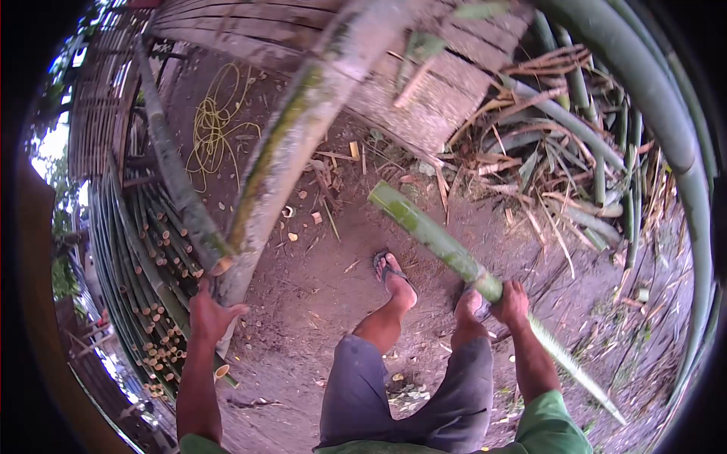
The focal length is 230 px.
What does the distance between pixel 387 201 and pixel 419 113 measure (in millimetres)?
308

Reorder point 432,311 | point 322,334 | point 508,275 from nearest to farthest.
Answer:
point 508,275 < point 432,311 < point 322,334

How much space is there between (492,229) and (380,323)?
1.596 ft

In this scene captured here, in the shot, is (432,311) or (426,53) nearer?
(426,53)

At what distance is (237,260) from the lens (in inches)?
11.38

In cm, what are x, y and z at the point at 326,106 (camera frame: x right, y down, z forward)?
(-4.1, -11.3, 19.5)

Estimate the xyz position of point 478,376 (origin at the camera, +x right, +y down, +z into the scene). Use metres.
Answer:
(0.222, 0.305, 0.368)

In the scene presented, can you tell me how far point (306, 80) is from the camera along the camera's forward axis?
176mm

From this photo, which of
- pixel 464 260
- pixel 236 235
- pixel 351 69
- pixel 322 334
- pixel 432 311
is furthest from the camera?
pixel 322 334

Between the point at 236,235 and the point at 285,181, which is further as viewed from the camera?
the point at 236,235

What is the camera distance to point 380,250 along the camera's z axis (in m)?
0.894

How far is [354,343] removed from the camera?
506 mm

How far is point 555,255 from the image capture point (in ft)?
2.166

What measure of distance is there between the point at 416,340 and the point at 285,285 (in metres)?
0.676

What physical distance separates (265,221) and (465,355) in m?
0.479

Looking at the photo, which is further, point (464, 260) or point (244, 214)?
point (464, 260)

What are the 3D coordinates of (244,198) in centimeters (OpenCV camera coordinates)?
(-14.6, -3.4, 24.1)

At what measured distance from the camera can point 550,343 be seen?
0.499 m

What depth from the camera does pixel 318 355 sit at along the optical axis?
1.077 meters

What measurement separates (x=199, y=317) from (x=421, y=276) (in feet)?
2.469

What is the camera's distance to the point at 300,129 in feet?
0.657

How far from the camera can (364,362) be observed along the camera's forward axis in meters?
0.472

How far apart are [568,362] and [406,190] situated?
0.892 m
